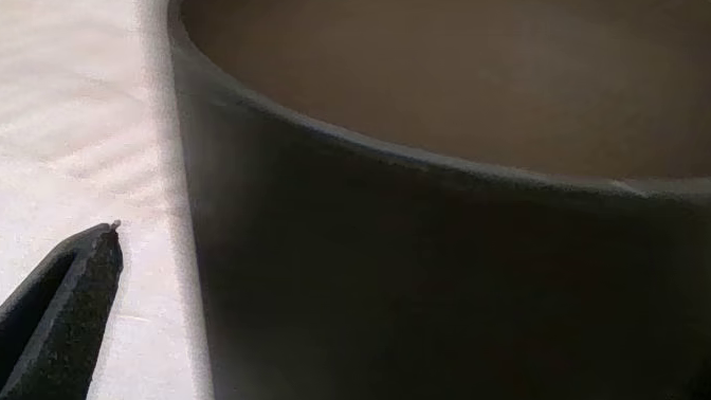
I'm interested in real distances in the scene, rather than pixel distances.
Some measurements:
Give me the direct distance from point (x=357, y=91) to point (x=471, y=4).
roughly 2.4cm
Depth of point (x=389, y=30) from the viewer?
roughly 12.2cm
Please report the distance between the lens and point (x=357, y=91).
roughly 12.2cm
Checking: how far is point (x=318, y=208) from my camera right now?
roughly 6.5cm
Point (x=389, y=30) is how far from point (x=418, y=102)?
roughly 1.4cm
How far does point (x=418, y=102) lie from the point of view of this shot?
roughly 12.7cm
